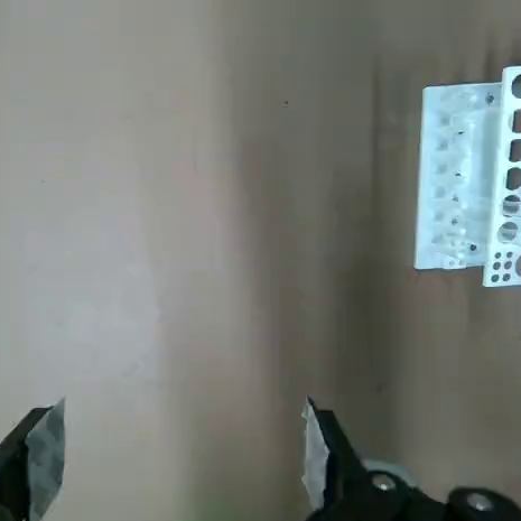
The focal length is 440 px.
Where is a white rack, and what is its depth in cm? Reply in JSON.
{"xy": [494, 212], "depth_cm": 45.8}
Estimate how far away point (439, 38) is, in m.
0.498
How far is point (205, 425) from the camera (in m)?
0.599
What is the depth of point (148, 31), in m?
0.482
